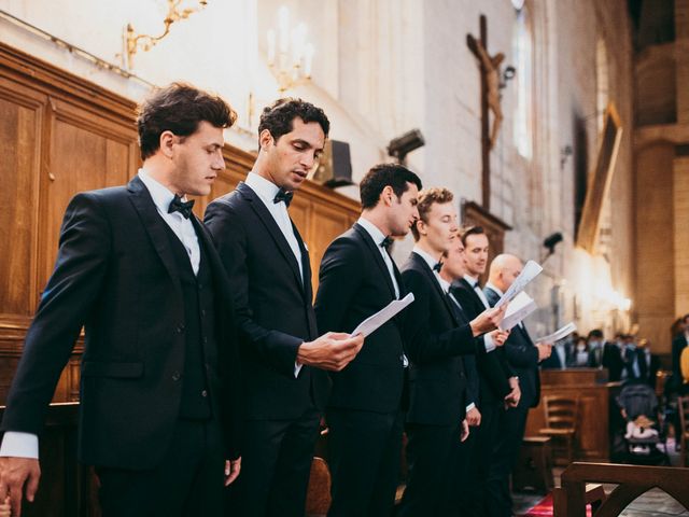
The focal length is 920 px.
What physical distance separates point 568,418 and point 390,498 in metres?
6.43

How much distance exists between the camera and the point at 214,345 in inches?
92.6

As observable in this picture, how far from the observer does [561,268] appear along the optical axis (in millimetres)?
17500

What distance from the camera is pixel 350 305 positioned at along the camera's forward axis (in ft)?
11.4

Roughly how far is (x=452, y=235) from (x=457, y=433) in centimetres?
102

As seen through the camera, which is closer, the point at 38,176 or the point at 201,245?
the point at 201,245

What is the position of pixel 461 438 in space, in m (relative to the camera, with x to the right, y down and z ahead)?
(0.54, 0.84, 4.27)

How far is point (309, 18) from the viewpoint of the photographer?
30.8 feet

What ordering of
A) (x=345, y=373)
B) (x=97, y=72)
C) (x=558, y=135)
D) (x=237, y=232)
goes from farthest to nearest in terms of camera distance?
(x=558, y=135) → (x=97, y=72) → (x=345, y=373) → (x=237, y=232)

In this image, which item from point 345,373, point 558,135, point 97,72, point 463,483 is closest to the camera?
point 345,373

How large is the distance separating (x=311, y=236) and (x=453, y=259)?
10.6 ft

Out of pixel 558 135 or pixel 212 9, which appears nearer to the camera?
pixel 212 9

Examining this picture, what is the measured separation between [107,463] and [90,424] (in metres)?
0.10

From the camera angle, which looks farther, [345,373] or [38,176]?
[38,176]

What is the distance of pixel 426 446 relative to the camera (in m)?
3.94

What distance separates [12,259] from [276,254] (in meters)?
2.47

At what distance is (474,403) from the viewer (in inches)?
181

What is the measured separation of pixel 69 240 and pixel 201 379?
1.51 feet

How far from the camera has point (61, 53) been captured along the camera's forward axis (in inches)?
205

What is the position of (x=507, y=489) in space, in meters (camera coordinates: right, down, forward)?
(0.96, 1.36, 5.40)

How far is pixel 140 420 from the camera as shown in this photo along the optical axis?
6.88 ft

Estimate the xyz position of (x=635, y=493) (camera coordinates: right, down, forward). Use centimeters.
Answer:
(99, 80, 313)

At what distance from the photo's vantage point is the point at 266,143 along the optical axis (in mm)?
2961
